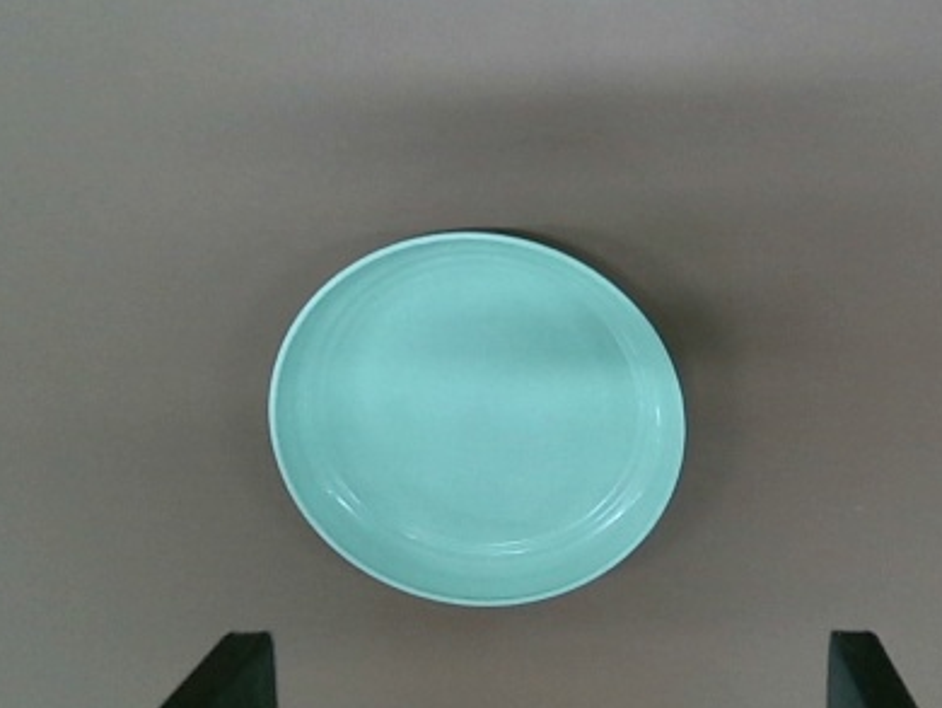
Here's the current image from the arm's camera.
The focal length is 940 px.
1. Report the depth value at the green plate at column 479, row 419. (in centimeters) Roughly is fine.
47 cm.
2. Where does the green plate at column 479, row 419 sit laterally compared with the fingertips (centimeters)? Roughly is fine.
Left: 6 cm.
